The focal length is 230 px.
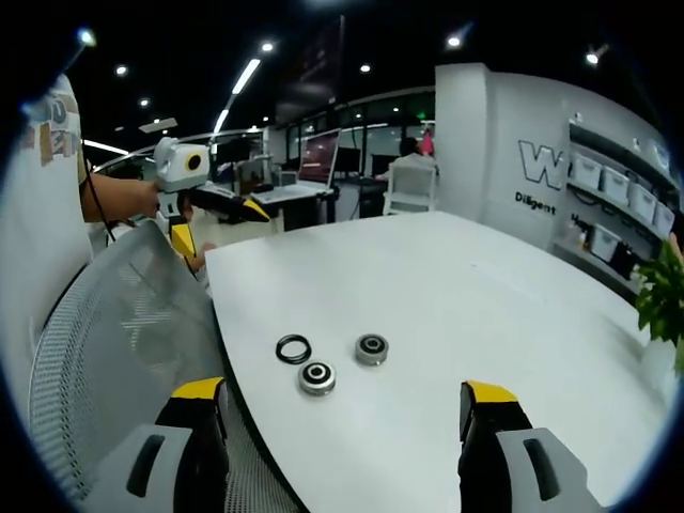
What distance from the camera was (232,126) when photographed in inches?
155.47

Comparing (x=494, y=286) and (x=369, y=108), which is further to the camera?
(x=369, y=108)

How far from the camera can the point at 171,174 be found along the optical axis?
214 mm

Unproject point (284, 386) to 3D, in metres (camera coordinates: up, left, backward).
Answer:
(-0.132, 0.069, -0.228)

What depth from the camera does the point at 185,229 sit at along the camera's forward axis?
219 millimetres

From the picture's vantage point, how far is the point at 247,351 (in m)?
0.270

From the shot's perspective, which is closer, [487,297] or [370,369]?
[370,369]

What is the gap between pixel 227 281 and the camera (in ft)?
1.401

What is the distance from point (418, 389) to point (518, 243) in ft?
3.106

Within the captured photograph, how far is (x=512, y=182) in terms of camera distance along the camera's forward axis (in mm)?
1712

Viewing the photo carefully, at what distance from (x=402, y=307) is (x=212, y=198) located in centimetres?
35.3

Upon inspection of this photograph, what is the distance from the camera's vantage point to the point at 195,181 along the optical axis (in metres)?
0.255

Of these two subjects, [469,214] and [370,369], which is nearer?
[370,369]

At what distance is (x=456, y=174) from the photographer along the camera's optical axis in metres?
2.067

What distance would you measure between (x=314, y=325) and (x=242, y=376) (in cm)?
13.3

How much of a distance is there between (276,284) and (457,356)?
0.341 meters

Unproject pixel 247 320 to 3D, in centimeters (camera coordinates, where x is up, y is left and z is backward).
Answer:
(-7.7, 15.3, -32.6)
